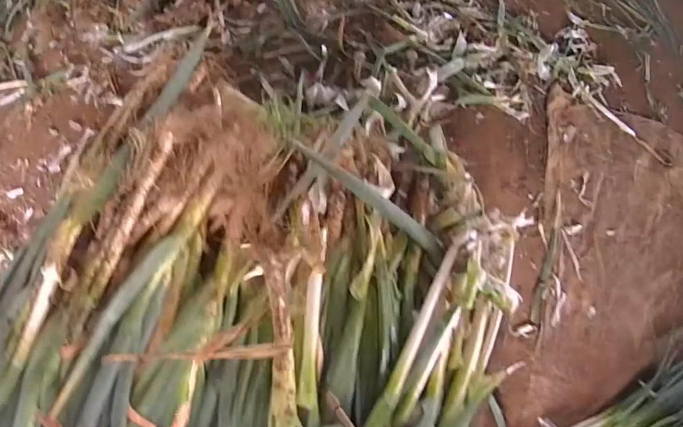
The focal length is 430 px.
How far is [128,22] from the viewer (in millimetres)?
1615

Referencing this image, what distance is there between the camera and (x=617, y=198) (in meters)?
1.501

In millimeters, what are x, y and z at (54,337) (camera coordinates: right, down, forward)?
(-424, 180, 512)

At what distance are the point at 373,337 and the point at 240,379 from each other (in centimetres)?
24.7

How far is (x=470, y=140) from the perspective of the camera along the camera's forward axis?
1.528 metres

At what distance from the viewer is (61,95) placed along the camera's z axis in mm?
1547

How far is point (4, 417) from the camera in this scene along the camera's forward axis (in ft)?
1.516

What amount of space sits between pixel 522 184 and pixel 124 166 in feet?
4.329

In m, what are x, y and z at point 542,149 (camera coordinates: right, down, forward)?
(0.784, -0.261, 1.506)

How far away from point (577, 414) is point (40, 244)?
156.9 centimetres

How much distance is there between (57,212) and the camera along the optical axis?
0.638 meters

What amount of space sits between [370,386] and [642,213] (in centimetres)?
156.7

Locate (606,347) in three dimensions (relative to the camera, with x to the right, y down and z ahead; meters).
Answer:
(0.967, 0.418, 1.243)

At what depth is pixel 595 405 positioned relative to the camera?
3.780 feet

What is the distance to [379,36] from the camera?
166.9cm

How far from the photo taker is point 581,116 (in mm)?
1659
